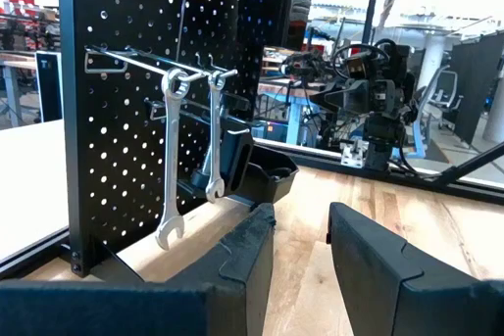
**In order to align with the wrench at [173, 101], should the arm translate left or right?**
left

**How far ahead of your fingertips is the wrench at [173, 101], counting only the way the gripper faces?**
136 mm

